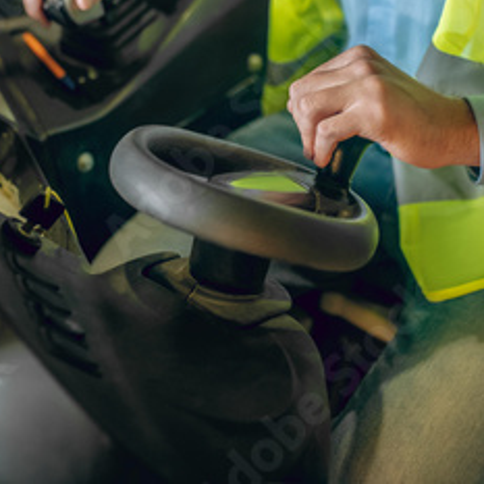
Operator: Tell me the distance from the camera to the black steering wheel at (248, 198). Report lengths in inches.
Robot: 40.9 in
